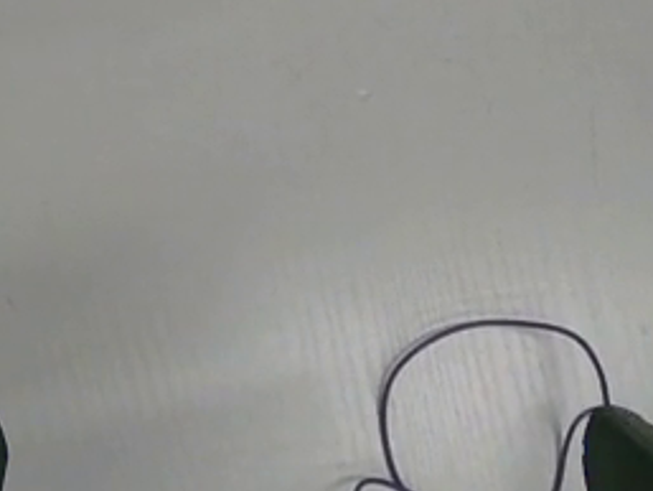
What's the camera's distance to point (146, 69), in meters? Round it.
It's 0.32 meters away.
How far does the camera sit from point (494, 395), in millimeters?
That's 322 millimeters.
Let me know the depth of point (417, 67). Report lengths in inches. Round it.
Around 13 inches.
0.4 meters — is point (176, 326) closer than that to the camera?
Yes.
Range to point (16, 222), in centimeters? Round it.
Around 31 centimeters.
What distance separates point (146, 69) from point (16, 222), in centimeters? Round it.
Close to 6 centimeters.
